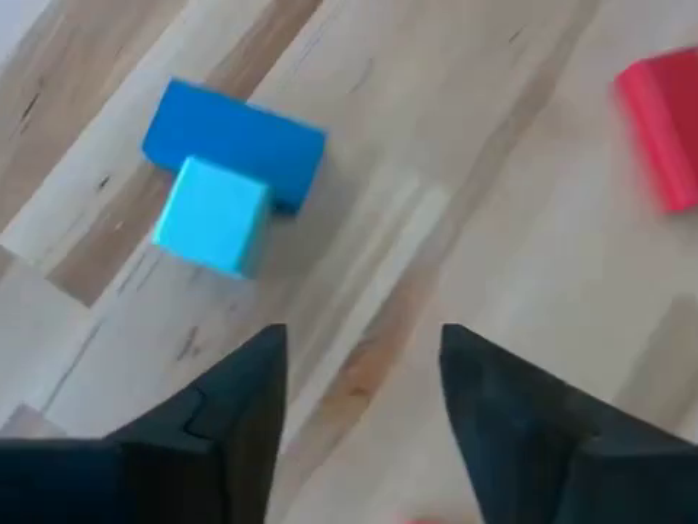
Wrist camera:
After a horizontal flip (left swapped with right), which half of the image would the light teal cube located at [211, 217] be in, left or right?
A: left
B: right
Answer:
B
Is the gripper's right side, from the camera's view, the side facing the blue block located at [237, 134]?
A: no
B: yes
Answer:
A
